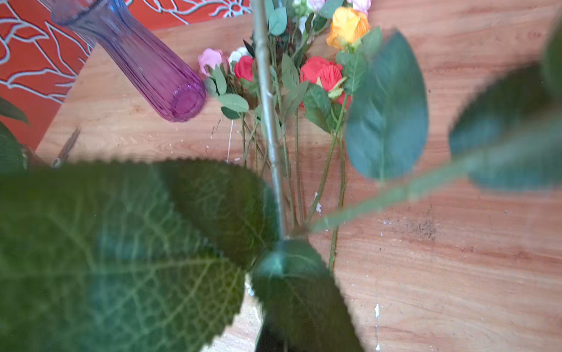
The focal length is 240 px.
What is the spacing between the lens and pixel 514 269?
25.5 cm

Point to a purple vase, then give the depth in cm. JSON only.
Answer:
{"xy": [127, 52], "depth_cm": 36.5}

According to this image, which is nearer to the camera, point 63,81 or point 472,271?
point 472,271

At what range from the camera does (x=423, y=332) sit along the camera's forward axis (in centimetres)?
26.1

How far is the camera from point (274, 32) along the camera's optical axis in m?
0.382

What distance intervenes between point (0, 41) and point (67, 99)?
167 mm

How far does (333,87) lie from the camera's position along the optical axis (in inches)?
14.54

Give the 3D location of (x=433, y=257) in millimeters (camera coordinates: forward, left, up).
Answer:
(281, -177, -88)

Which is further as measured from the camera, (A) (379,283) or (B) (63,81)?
(B) (63,81)

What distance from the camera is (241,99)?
1.298 ft

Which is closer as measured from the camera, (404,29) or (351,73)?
(351,73)

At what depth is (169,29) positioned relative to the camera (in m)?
0.643

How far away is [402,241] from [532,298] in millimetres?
125

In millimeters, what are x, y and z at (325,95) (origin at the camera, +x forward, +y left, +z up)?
(370, -69, 117)

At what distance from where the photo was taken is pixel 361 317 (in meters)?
0.283

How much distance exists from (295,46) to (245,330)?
1.368 feet

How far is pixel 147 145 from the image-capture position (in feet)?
1.647

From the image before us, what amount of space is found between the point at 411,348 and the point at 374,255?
9.1 centimetres
